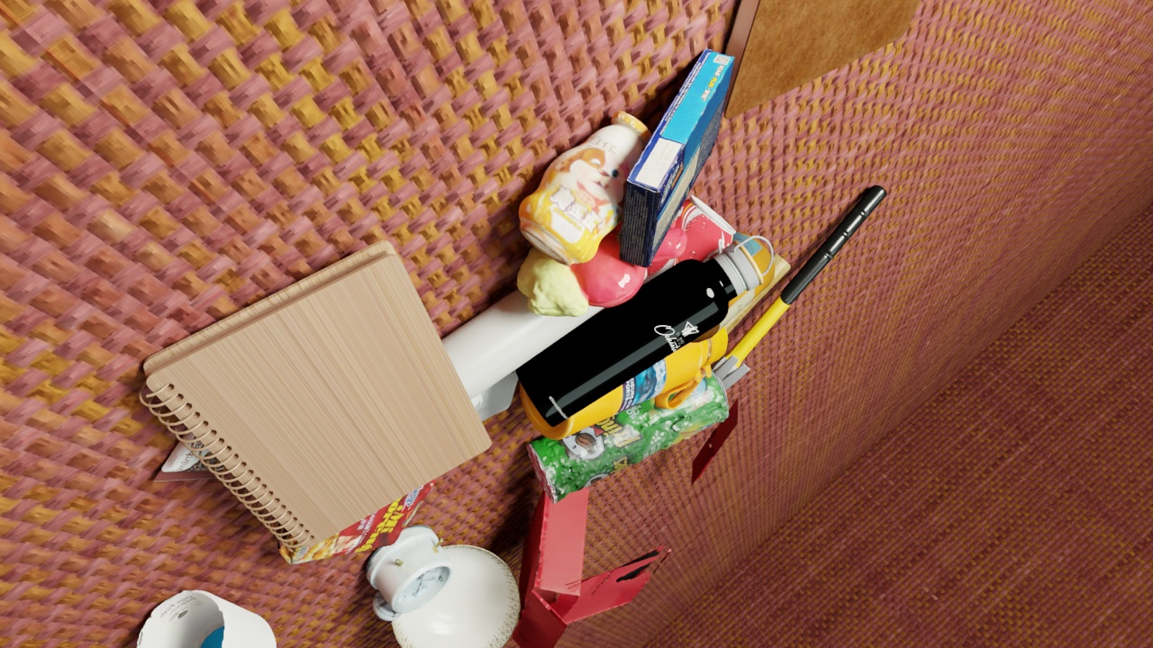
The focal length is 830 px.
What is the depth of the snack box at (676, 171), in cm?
59.1
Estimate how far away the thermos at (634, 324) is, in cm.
68.2
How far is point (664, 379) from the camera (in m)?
0.793
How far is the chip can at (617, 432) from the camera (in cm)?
90.8
